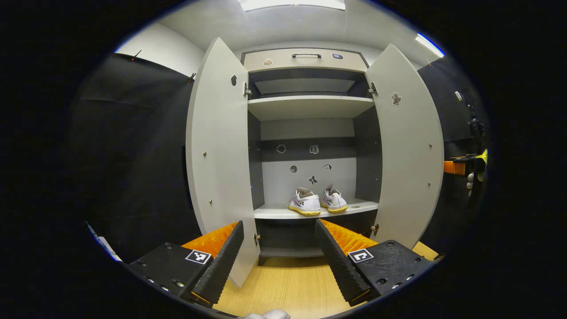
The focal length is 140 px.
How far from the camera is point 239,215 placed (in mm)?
331

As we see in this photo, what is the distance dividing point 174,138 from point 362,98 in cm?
98.8

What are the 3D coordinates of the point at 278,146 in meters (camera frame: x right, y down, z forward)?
(-0.017, -0.079, 0.678)

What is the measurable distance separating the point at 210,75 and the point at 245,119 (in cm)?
21.0

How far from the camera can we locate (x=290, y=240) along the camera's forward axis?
534mm

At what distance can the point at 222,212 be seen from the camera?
0.254 meters

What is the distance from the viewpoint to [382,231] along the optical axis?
32.7 centimetres

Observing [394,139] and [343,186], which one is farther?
[343,186]

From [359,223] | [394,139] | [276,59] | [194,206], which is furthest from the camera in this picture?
[359,223]

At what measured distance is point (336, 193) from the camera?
15.32 inches

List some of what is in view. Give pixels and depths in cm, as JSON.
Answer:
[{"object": "drawer", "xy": [305, 60], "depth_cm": 38.8}]

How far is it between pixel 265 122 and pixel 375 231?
0.732 m

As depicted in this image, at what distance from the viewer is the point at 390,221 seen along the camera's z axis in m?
0.298

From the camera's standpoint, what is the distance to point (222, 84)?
0.253m

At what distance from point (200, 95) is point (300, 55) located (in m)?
0.438

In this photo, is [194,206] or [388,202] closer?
[194,206]

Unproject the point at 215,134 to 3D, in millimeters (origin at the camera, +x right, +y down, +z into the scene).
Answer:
(-129, -58, 250)

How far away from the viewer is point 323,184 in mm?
667
